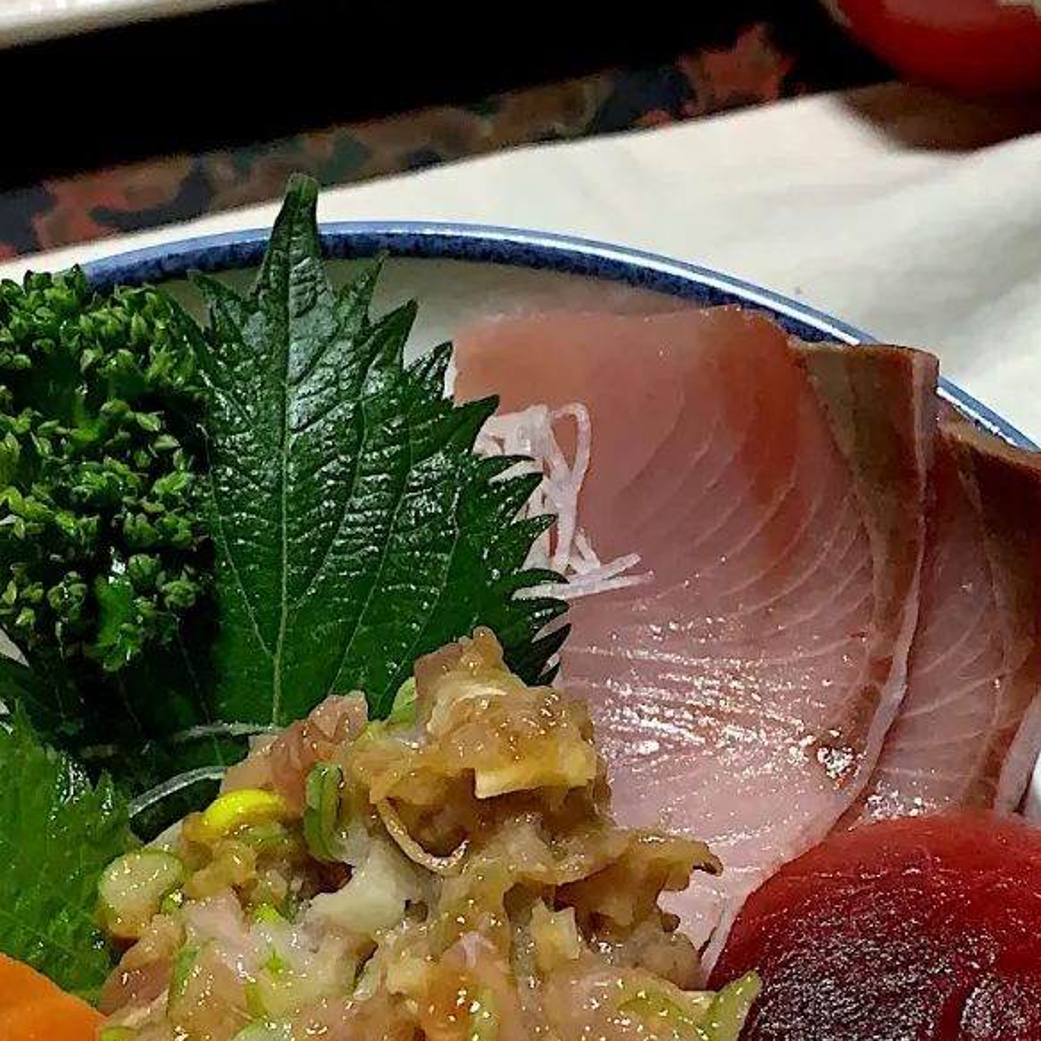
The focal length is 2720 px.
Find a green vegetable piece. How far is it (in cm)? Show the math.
Pixel: (336, 513)
Endpoints: (309, 711), (315, 184)
Apparent size = sqrt((315 - 309)^2 + (711 - 184)^2) = 527 px
Actual size: about 5.5 cm
Distance from the camera = focal length * actual size / apparent size = 2720 * 5.5 / 527 = 28.4 cm
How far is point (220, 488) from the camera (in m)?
0.287
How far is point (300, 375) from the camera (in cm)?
28.8
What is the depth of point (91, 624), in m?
0.275
